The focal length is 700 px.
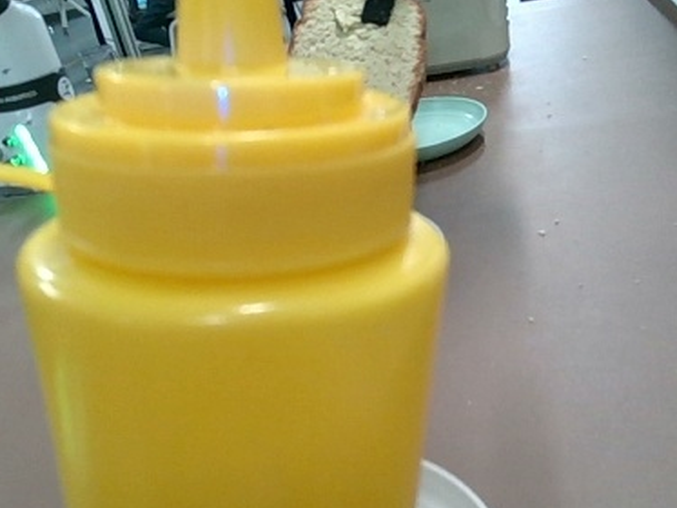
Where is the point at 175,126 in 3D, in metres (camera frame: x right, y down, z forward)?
(-0.014, -0.011, 0.061)

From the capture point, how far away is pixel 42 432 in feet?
1.736

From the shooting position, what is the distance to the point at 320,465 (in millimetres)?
63

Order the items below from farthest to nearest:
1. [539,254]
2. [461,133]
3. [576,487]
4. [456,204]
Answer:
[461,133]
[456,204]
[539,254]
[576,487]

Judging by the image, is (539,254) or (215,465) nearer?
(215,465)

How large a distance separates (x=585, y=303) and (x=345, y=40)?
0.906ft

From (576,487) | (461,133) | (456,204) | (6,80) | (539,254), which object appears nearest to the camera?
(576,487)

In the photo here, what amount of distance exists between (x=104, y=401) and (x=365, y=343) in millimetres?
24

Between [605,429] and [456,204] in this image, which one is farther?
[456,204]

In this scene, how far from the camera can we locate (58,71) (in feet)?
3.538

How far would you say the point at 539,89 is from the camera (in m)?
1.017

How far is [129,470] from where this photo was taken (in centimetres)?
6.2

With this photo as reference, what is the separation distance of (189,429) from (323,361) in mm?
13

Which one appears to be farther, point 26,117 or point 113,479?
point 26,117

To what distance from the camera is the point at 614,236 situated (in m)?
0.623

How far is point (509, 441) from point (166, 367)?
40.3cm

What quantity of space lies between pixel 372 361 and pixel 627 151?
2.575 ft

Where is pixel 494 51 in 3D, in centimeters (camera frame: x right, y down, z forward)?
(24.5, -31.5, 113.0)

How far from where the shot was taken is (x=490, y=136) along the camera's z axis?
89.0 centimetres

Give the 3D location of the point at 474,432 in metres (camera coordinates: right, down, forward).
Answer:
(0.087, 0.115, 0.441)

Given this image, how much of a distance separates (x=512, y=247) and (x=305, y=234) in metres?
0.599

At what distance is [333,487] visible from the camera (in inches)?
2.53

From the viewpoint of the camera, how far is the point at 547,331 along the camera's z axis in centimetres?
52.1
